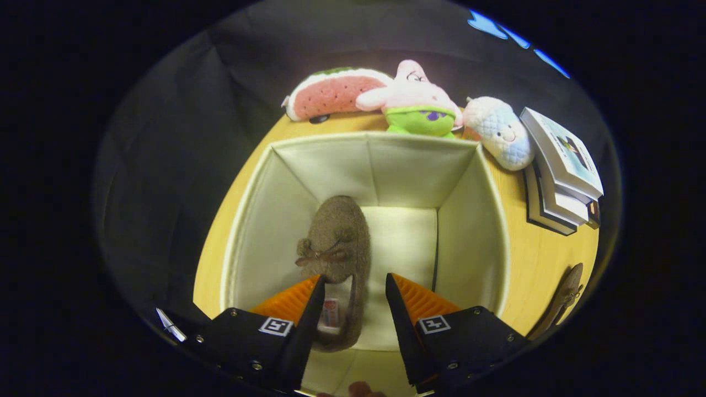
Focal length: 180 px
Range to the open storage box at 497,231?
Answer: 88 mm
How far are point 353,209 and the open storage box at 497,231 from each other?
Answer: 159 mm
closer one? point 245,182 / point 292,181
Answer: Point 292,181
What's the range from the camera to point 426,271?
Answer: 198 mm
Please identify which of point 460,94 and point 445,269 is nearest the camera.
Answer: Point 445,269
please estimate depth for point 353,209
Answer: 213 mm
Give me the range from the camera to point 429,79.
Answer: 314 mm
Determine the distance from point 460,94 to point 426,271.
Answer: 479 mm
